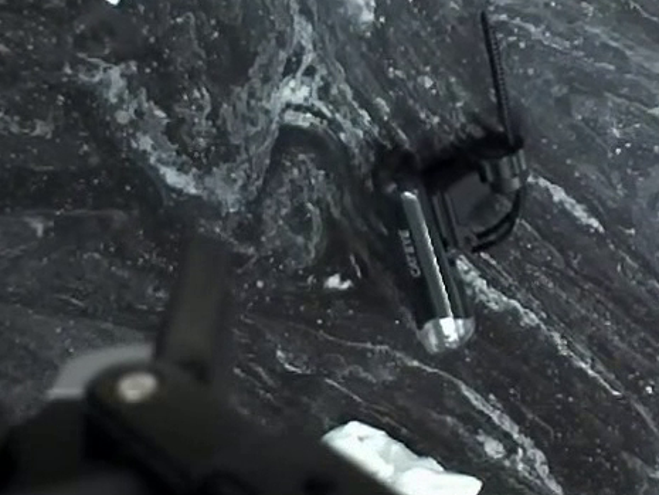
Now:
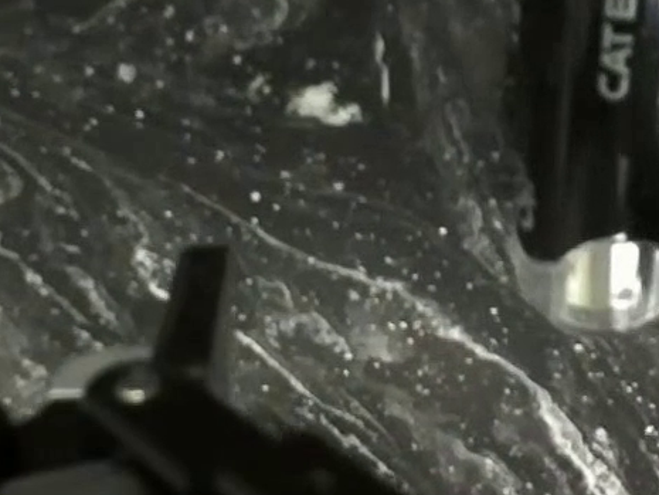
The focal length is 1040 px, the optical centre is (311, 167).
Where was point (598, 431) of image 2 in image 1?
[490, 395]
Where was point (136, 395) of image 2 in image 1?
on the gripper
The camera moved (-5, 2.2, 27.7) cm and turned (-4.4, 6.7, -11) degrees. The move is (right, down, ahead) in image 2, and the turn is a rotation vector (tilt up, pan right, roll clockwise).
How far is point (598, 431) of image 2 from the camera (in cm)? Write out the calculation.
Same point in image 1: (490, 395)
Lens distortion: small
Without the rotation = (490, 395) rotated by (4.4, -6.7, 11) degrees = (328, 329)
Parallax in x = 328 - 598 = -270 px
Pixels from centre = 328 - 311 = 17 px
Depth = (focal length * move right - pixels from centre * move ahead) / parallax = (1040 * (-5) - 17 * 27.7) / (-270) = (-5200 - 470.9) / (-270) = -5670.9 / (-270) = 21.0 cm
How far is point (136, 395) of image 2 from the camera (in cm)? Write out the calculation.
Same point in image 1: it moves with the camera, so can't triangulate
Depth by eye: about 11.3 cm
